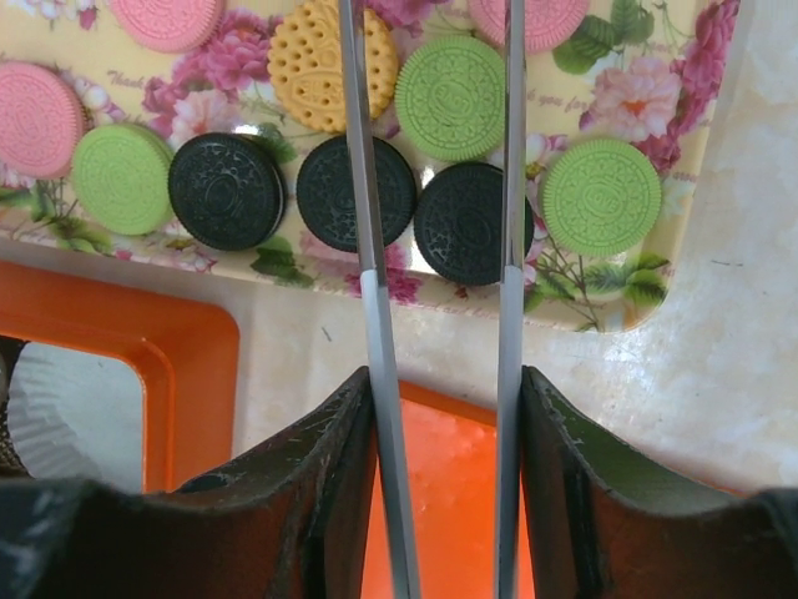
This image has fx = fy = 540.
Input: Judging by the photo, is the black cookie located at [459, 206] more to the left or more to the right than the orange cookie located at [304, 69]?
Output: Right.
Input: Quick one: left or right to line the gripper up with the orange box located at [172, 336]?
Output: Left.
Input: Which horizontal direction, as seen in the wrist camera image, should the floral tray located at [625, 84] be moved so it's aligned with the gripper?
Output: Left.
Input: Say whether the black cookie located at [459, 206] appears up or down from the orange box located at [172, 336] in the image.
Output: Up.
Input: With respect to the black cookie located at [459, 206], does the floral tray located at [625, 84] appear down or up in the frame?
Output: Up.
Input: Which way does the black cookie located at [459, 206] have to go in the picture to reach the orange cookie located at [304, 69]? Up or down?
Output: Up.
